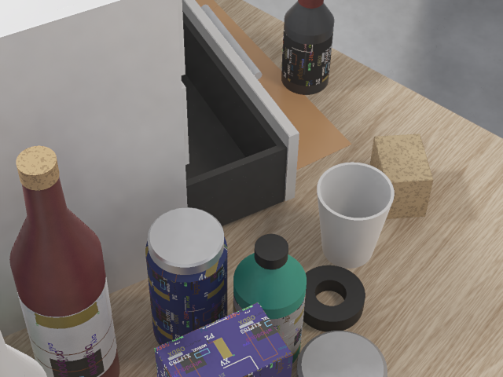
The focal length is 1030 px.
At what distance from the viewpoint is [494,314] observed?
41.17 inches

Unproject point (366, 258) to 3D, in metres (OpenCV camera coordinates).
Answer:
(0.120, 0.073, 1.075)

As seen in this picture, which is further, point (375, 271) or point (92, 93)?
point (375, 271)

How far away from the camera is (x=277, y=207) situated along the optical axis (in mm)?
1135

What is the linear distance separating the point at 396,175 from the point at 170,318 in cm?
29.6

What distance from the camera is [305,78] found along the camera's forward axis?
4.046 ft

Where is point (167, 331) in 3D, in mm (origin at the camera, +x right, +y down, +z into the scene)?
(-79, 136, 975)

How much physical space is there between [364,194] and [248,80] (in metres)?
0.174

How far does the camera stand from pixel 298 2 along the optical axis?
1184 millimetres

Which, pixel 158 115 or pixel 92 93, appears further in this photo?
pixel 158 115

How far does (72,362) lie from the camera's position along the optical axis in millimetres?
910

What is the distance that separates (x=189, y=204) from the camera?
41.25 inches

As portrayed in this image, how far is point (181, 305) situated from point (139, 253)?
118mm

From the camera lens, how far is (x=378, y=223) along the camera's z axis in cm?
102.2

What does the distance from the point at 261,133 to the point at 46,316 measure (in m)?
0.341

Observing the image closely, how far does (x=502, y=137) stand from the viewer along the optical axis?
99.75 inches

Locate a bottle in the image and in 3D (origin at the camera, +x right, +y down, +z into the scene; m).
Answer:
(60, 278), at (-0.153, 0.072, 0.825)

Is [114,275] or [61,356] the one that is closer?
[61,356]
